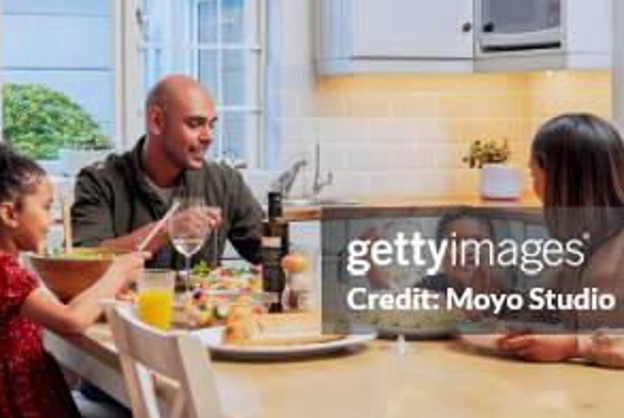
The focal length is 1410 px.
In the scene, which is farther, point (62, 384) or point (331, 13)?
point (331, 13)

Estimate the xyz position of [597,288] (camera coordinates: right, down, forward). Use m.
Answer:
(0.52, 0.14, 2.62)

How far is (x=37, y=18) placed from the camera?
17.5 ft

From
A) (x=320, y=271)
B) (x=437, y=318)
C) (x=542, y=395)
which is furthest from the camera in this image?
(x=320, y=271)

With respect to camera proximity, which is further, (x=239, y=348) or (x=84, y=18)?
(x=84, y=18)

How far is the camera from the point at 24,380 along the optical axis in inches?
110

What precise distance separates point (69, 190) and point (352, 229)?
111 centimetres

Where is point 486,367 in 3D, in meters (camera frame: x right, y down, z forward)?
(0.31, 0.28, 2.52)

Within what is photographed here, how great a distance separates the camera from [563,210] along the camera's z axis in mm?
2717

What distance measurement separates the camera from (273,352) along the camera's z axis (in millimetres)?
2541

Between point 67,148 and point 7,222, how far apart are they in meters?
2.55

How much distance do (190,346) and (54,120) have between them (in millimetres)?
3562

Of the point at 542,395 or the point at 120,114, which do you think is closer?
the point at 542,395

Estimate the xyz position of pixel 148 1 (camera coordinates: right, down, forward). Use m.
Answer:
(-0.65, -0.83, 5.56)

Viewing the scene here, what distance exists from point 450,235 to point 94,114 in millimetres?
2596

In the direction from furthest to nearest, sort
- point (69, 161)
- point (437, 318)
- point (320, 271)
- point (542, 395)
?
point (69, 161) > point (320, 271) > point (437, 318) > point (542, 395)

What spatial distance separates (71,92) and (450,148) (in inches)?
64.1

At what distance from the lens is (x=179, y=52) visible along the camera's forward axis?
564cm

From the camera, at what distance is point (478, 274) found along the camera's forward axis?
2.96 metres

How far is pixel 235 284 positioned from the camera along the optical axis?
3309 mm

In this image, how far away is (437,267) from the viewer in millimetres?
3020

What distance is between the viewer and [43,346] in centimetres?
302

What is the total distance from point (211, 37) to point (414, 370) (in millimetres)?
3391
